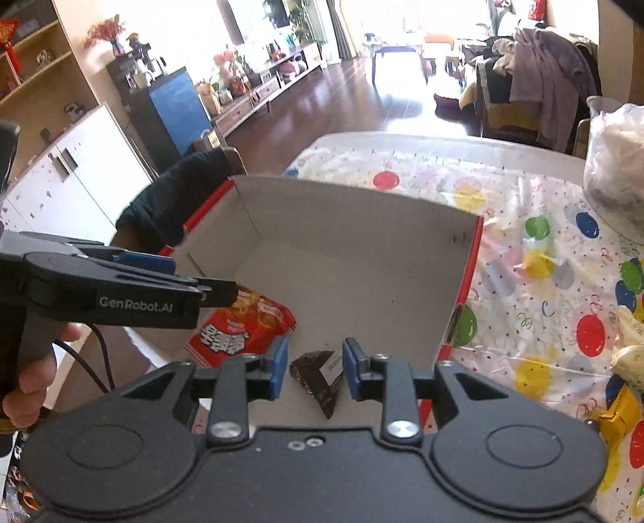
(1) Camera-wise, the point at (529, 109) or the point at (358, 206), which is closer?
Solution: the point at (358, 206)
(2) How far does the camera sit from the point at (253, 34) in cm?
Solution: 254.6 cm
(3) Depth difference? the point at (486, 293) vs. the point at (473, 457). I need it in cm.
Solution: 23.7 cm
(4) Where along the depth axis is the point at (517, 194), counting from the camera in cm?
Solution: 35.2 cm
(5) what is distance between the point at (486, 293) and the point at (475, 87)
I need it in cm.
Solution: 184.0 cm
